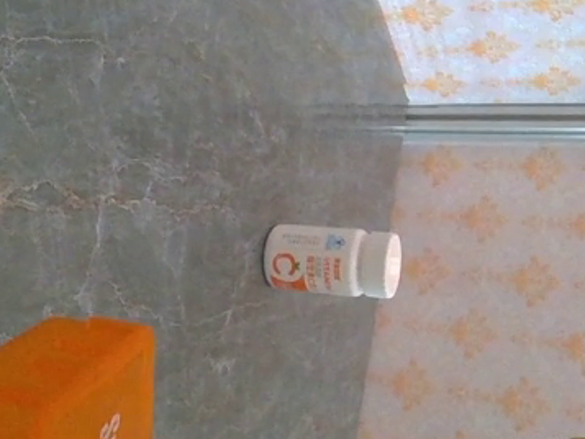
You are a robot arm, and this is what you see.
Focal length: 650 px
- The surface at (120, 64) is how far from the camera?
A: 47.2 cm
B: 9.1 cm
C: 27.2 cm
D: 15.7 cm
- C
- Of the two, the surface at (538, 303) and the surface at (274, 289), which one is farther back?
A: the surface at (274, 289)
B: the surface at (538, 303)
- B
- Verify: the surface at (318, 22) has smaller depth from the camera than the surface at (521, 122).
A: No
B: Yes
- B
